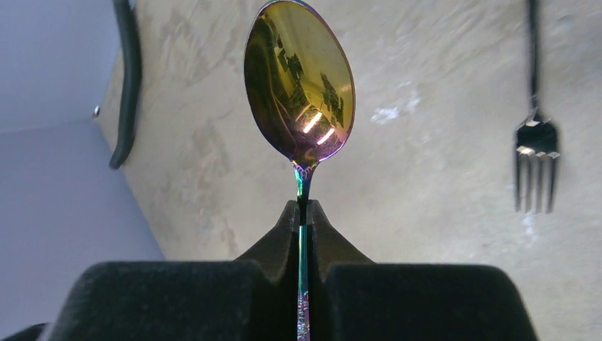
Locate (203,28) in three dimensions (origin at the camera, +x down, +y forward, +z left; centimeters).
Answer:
(-18.0, 37.4, 12.6)

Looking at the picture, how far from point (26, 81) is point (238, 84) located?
0.45 metres

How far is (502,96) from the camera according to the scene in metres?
0.21

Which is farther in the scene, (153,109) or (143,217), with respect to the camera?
(143,217)

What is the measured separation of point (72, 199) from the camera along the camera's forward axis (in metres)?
0.66

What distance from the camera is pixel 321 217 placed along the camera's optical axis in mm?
119

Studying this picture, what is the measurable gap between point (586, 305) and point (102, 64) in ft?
2.50

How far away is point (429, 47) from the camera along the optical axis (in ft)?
0.74

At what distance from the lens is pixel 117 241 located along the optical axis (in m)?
0.68

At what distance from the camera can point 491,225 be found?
0.769 ft

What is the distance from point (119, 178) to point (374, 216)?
670 mm

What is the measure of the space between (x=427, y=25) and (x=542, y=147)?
4.52 inches

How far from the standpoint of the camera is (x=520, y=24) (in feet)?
0.62

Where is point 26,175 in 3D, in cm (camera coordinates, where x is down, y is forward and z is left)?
(0.0, 62.4, 57.5)

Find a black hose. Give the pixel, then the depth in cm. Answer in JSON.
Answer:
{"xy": [128, 78], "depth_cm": 49.2}

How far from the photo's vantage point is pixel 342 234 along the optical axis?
0.33m

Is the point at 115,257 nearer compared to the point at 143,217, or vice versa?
the point at 115,257

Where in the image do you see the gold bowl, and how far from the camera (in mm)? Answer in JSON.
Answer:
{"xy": [299, 82], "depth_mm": 118}

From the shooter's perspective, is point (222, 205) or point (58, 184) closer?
point (222, 205)
